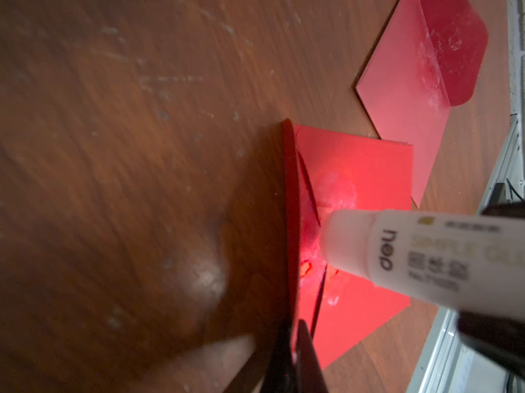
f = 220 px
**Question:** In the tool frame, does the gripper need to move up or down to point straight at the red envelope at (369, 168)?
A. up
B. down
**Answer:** A

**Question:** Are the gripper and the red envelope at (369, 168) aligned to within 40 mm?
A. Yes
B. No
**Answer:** B

